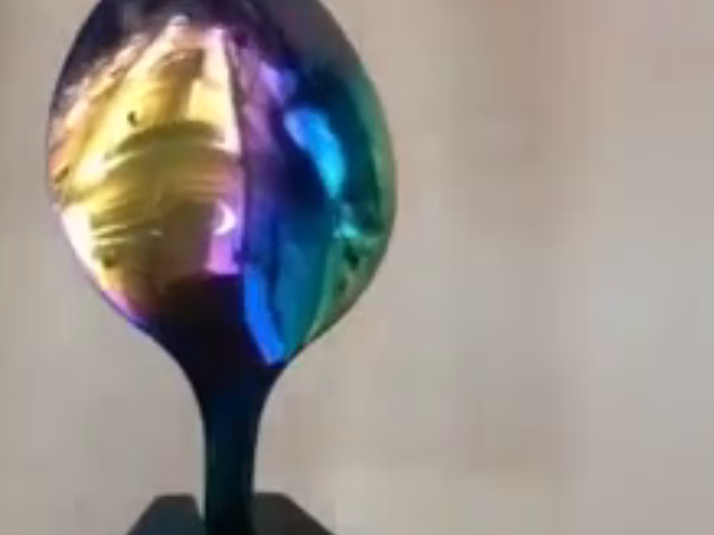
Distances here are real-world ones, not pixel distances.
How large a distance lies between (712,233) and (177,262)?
0.431ft

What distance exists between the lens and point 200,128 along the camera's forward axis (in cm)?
9.7

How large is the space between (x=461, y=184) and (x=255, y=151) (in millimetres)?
109

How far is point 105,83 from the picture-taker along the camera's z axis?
10.0 centimetres

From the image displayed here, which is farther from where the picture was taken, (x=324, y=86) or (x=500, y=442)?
(x=500, y=442)

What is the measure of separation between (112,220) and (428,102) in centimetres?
12.0

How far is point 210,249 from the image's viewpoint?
0.095m

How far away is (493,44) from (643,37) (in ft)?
0.087

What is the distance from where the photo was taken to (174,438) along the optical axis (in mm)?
185

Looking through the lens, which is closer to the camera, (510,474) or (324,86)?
(324,86)

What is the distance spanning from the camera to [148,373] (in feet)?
0.618

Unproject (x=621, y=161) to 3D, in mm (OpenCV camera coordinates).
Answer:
(46, -18, 205)

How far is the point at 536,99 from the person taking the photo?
208 mm

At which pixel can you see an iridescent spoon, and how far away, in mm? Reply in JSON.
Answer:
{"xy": [220, 158], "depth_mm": 96}

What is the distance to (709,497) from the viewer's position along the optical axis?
187mm

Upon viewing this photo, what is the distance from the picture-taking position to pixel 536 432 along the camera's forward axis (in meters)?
0.189

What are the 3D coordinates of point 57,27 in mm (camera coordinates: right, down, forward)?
(-60, -48, 210)
